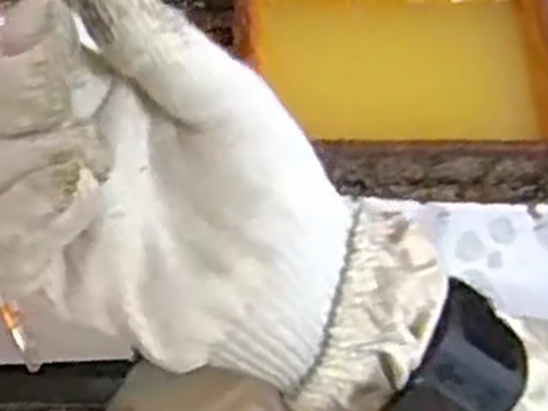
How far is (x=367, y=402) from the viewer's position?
0.970 ft

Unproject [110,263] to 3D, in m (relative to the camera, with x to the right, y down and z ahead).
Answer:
(-0.046, 0.017, 0.269)

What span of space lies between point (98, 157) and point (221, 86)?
0.05 m

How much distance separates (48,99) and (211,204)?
0.06m

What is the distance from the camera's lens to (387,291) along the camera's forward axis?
0.28m

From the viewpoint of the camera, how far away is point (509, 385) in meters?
0.31

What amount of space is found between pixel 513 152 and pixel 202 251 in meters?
0.34

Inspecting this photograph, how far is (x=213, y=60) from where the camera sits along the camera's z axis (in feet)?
0.91

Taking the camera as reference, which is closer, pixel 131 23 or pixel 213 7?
pixel 131 23

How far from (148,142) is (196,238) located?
0.116 feet

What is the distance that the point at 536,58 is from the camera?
0.61 metres

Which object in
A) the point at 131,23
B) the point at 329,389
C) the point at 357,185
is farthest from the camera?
the point at 357,185

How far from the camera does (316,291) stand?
0.941 ft

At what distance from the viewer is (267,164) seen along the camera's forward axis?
27.8cm

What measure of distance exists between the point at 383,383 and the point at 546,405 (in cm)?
5.6

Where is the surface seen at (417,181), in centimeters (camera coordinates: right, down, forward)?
(9.0, -1.5, 61.8)

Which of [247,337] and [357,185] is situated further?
[357,185]

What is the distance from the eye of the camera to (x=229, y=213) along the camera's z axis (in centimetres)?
27.9

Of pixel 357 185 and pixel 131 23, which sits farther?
pixel 357 185

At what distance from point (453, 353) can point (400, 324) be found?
25 mm

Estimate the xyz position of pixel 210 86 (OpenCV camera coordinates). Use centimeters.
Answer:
(-1.8, -3.5, 27.7)

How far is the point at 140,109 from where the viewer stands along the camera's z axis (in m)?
0.29

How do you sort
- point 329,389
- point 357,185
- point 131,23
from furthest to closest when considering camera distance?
point 357,185 > point 329,389 > point 131,23
